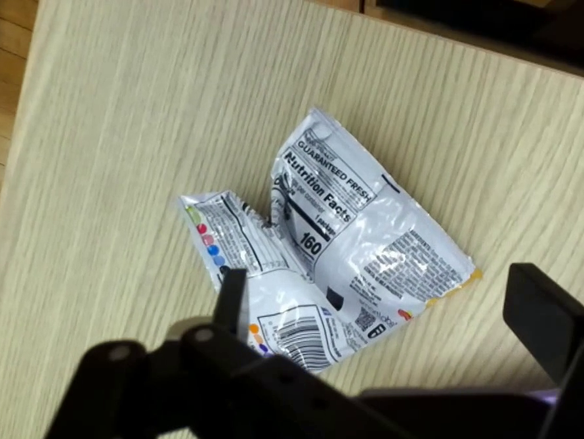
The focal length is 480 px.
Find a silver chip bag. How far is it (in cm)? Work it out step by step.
Position in the image: (354, 260)
Opposite edges: (271, 170), (382, 336)
Span in pixels = √((382 - 271)² + (336 - 170)²) = 200 px
True span ≈ 10.1 cm
Distance = focal length × true span / span in pixels = 480 × 10.1 / 200 = 24.2 cm
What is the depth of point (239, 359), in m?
0.102
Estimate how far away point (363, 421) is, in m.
0.078
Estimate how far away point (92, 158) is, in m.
0.274
